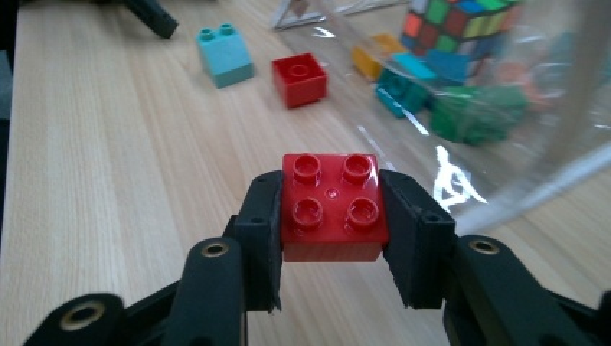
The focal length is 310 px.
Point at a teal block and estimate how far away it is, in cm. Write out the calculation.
Position in the image: (225, 56)
Edge pixels: (216, 30), (233, 82)
Apparent size = √((233 − 216)² + (82 − 30)²) = 55 px
True size ≈ 4.1 cm
Distance from the camera = focal length × true size / apparent size = 310 × 4.1 / 55 = 23.1 cm
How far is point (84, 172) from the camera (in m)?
0.190
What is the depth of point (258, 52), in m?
0.272
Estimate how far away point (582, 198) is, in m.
0.186
